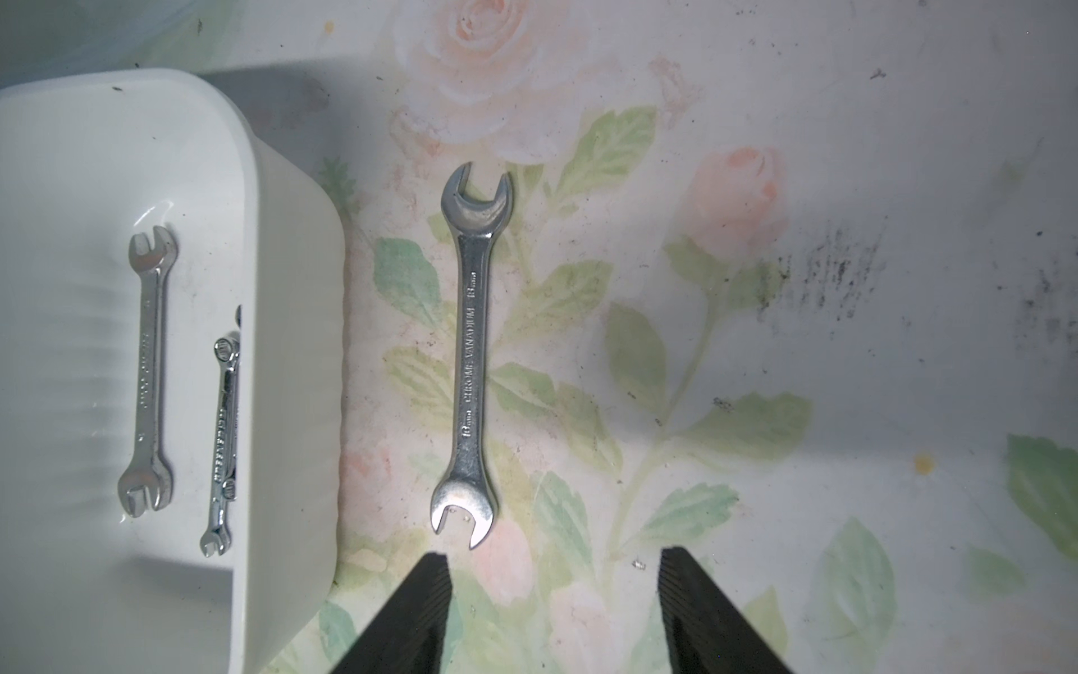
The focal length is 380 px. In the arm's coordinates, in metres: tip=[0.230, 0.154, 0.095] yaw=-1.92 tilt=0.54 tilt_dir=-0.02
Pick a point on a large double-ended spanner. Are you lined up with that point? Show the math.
Large double-ended spanner: pixel (473, 349)
Where the gripper would land: (577, 468)
Error right in the image ≈ -0.051 m
Error up in the image ≈ 0.053 m
Image right, in the arm's axes = (cos(yaw), sin(yaw)) = (cos(-1.92), sin(-1.92)) = (-0.342, -0.940)
Image up, in the arm's axes = (-sin(yaw), cos(yaw)) = (0.940, -0.342)
Move = error right * image right + error up * image up = -0.051 * (-0.342, -0.940) + 0.053 * (0.940, -0.342) = (0.067, 0.030) m
Goal = tip + move = (0.230, 0.154) + (0.067, 0.030) = (0.297, 0.184) m
Distance to move = sqrt(0.067^2 + 0.030^2) = 0.073 m
Lined up (within 0.02 m)? 0.073 >= 0.02, so no
